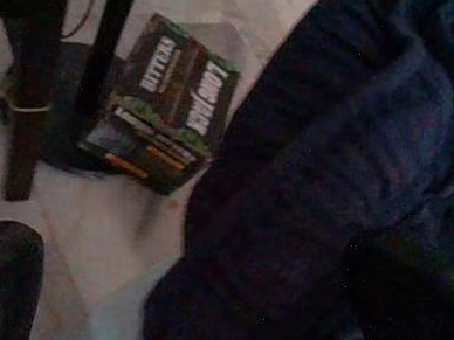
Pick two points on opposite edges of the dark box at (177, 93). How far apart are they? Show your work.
Real span ≈ 27.7 cm
Endpoints: (131, 174), (204, 47)
Span in pixels = √((204 - 131)² + (174 - 47)²) = 146 px
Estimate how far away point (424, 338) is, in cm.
7.5
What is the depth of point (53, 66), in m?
0.541
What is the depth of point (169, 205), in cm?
90.4
